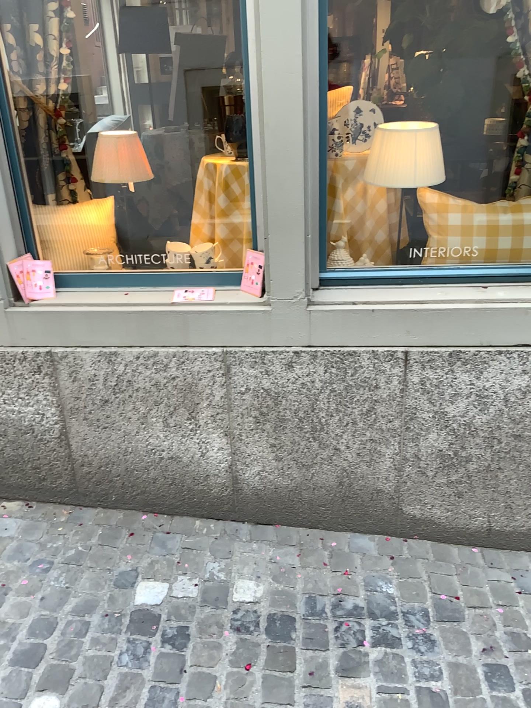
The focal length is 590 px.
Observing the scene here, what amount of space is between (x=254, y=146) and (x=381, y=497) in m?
1.33

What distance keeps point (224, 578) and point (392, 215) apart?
5.02 ft

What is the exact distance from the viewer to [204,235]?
8.08ft

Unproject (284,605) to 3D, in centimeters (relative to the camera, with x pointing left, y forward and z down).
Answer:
(-7, 193, 85)

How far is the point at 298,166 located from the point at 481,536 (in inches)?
59.7

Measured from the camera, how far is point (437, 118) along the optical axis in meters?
2.93

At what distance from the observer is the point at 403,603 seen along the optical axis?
1955 millimetres

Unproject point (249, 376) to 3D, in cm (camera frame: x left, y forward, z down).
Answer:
(5, 207, 11)

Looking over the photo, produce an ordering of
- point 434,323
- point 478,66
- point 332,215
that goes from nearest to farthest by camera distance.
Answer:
point 434,323 < point 332,215 < point 478,66

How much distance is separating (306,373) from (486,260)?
74 cm

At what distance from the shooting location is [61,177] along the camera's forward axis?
2.28m

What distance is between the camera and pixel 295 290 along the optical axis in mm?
1978

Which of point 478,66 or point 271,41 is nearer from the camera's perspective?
point 271,41

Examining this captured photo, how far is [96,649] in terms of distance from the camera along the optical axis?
175cm

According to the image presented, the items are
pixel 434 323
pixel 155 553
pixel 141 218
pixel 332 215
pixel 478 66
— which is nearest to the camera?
pixel 434 323

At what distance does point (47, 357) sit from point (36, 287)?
9.9 inches

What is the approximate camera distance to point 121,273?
2.23 m

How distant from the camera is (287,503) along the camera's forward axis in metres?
2.25

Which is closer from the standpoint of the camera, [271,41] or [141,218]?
[271,41]

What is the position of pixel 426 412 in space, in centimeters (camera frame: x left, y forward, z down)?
(-56, 206, 23)

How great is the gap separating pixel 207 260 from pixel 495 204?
1086mm

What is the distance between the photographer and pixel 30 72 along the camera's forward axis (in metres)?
2.06

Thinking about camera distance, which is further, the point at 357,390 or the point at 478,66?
the point at 478,66
